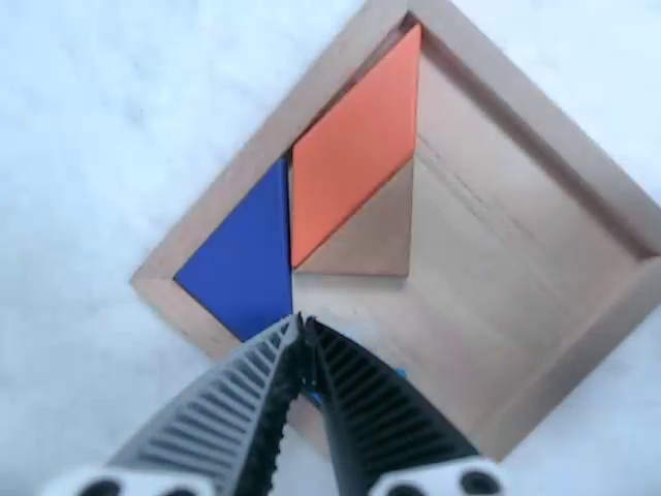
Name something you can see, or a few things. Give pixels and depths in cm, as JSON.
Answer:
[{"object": "blue triangle", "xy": [243, 265], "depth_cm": 14.1}]

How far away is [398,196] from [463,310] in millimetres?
41

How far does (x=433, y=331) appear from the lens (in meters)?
0.146

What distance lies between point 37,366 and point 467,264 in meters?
0.144

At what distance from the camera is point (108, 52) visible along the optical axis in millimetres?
140

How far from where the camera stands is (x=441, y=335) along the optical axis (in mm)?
146

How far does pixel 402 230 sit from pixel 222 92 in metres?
0.068

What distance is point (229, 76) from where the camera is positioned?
0.139 metres

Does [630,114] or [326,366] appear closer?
[326,366]

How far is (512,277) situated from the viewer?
14.2 cm

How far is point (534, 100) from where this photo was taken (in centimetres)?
13.3

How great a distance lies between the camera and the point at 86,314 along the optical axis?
0.500 feet

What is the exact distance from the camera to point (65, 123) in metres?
0.144

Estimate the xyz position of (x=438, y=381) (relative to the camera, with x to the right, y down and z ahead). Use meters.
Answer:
(0.034, 0.041, 0.147)

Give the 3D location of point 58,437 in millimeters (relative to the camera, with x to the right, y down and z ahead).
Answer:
(-93, 64, 159)

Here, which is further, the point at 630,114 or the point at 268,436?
the point at 630,114

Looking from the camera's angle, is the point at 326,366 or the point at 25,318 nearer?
the point at 326,366

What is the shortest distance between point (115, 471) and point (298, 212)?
3.23 inches
